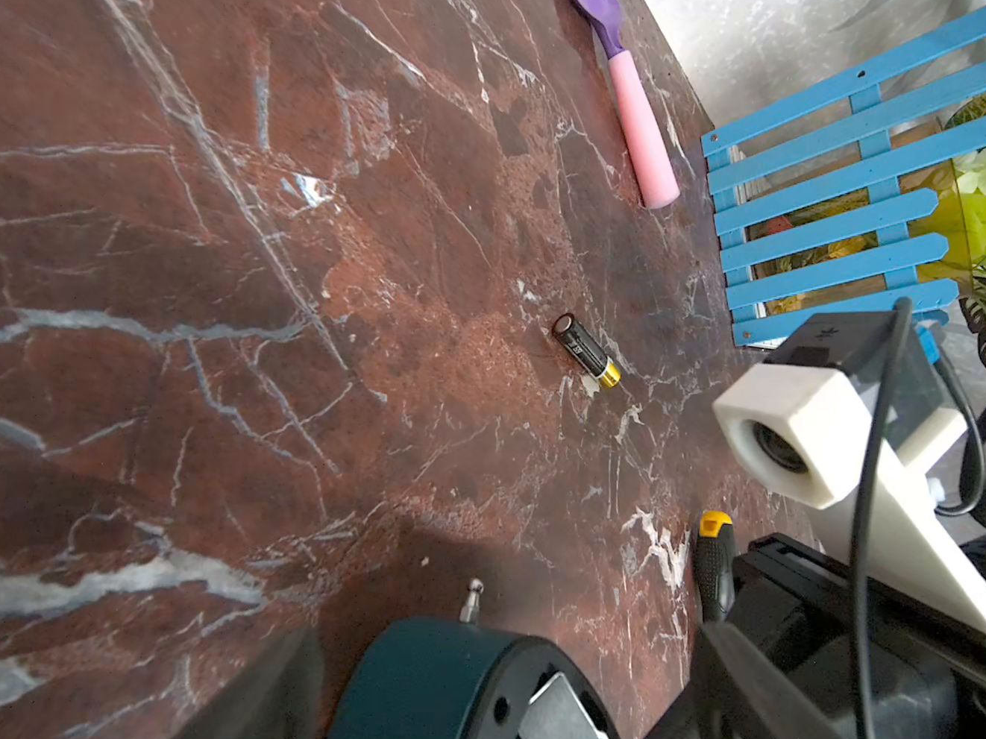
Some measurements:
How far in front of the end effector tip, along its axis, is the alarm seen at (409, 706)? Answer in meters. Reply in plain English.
For the fingertips to be even with the alarm seen at (409, 706), the arm must advance 0.015 m.
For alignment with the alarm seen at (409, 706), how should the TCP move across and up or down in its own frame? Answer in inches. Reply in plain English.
In the tool frame, pointing the fingers straight at the alarm seen at (409, 706) calls for a shift of 0.9 in to the left and 1.6 in down.
